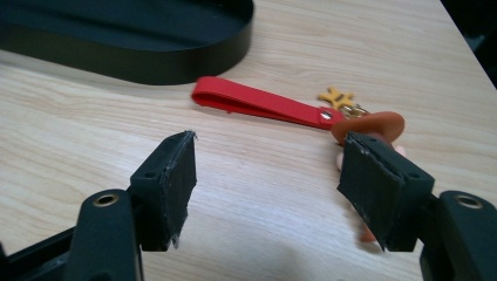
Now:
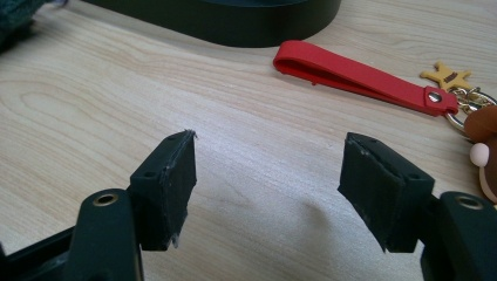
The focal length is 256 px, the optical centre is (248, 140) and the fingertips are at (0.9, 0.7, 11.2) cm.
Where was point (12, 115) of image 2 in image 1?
out of view
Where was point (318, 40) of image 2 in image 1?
[231, 74]
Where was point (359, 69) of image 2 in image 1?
[266, 97]
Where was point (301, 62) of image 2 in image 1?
[216, 95]
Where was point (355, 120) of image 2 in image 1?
[264, 140]
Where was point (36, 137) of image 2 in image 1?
out of view
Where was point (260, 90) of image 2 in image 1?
[181, 122]
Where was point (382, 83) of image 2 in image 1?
[285, 107]
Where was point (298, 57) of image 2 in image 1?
[213, 91]
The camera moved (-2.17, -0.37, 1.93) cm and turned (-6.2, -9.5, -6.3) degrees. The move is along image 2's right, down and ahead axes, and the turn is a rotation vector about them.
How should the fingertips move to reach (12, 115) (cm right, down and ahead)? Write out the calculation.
In image 1: out of view, so can't triangulate
Estimated depth ~ 14.4 cm
Right of the camera = (x - centre x) * depth / focal length = (12 - 248) * 14.4 / 256 = -13.3 cm
Down from the camera = (y - centre y) * depth / focal length = (115 - 140) * 14.4 / 256 = -1.4 cm
From the fingertips = (right, down, depth) - fingertips = (-13.3, -1.4, 14.4) - (0.9, 0.7, 11.2) = (-14.2, -2.1, 3.2) cm
Would the fingertips close on that exact spot? no
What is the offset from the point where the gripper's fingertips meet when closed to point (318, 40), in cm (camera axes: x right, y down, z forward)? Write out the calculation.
In image 1: (231, 74)
Lens distortion: small
Corrected for the turn = (231, 74) rotated by (6.2, 9.5, 6.3) degrees = (283, 44)
Shift in x = 283 - 318 = -35 px
Pixels from centre = 283 - 248 = 35 px
Depth = (focal length * move right - pixels from centre * move ahead) / shift = (256 * (-2.17) - 35 * 1.93) / (-35) = (-555.52 - 67.55) / (-35) = -623.07 / (-35) = 17.8 cm
Right of the camera = (x - centre x) * depth / focal length = (318 - 248) * 17.8 / 256 = 4.9 cm
Down from the camera = (y - centre y) * depth / focal length = (40 - 140) * 17.8 / 256 = -7.0 cm
From the fingertips = (right, down, depth) - fingertips = (4.9, -7.0, 17.8) - (0.9, 0.7, 11.2) = (4.0, -7.7, 6.6) cm
Would the fingertips close on that exact spot? no
